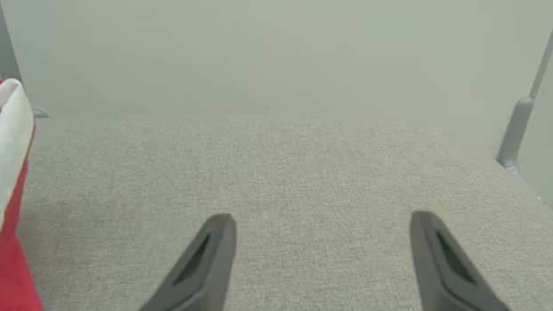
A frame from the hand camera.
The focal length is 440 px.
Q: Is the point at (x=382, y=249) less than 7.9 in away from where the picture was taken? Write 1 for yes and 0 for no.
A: 0
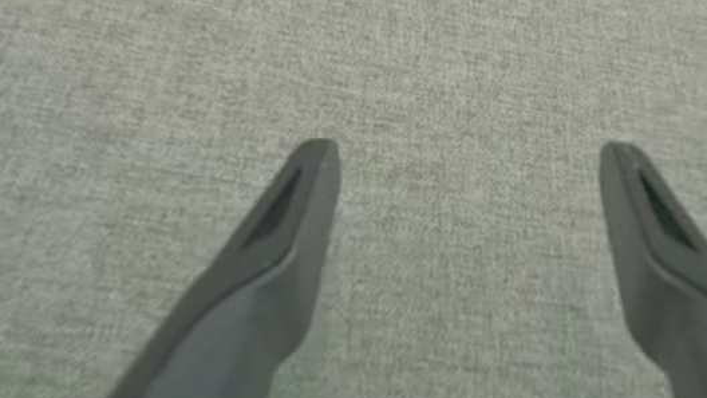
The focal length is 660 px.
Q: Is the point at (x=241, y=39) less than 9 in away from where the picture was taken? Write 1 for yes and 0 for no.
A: 1
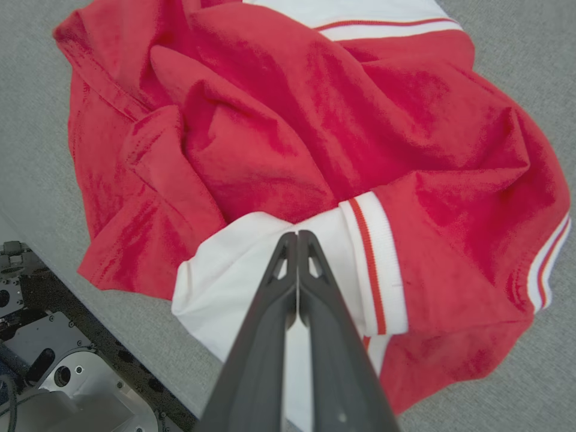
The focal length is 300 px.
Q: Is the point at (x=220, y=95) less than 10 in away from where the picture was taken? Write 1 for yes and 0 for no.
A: 1
